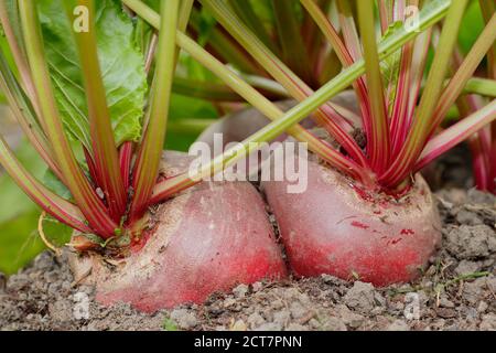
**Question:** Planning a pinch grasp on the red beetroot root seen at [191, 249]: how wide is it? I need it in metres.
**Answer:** 0.085 metres

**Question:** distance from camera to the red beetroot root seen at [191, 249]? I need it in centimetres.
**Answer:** 48.4 centimetres

